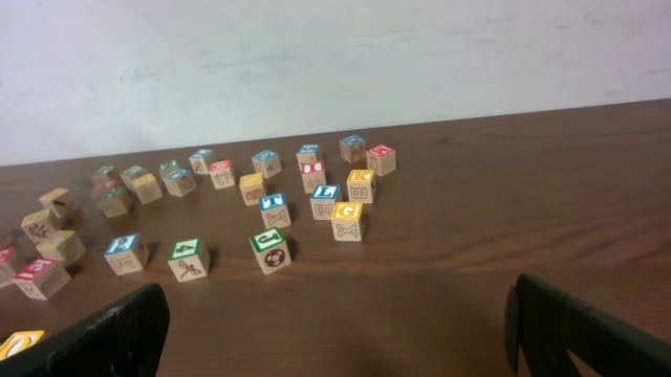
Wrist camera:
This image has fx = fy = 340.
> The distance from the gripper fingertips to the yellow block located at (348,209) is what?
0.261 metres
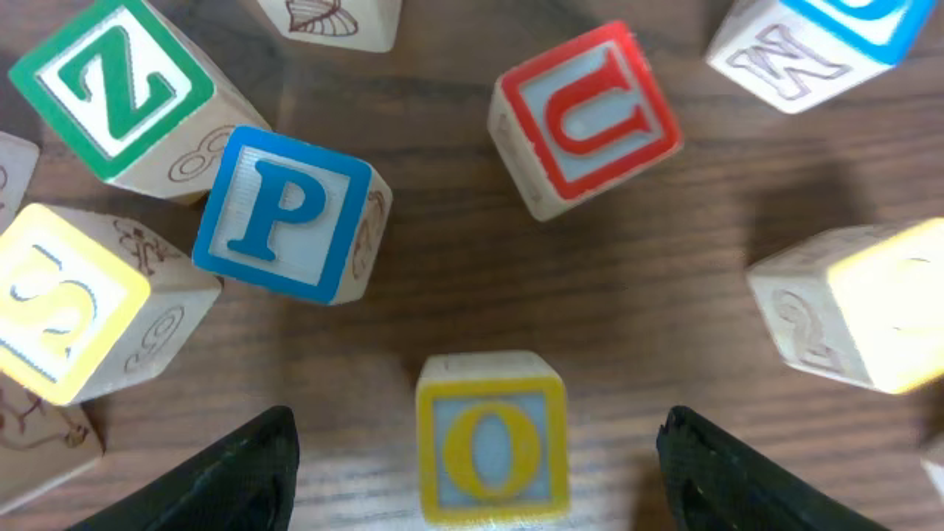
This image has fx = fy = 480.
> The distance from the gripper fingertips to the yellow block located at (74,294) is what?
0.082 metres
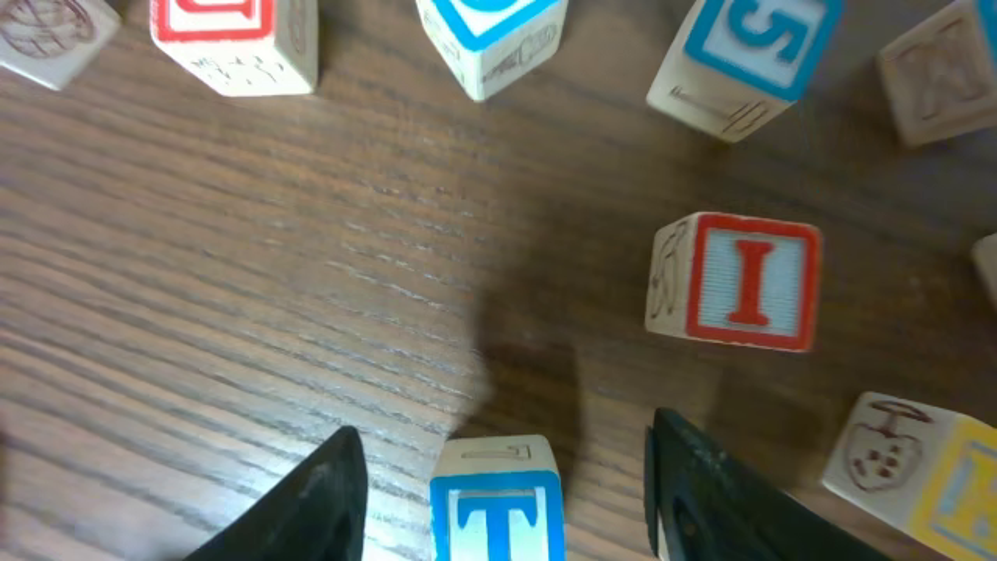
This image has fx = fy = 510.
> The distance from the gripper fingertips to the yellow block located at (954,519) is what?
0.108 metres
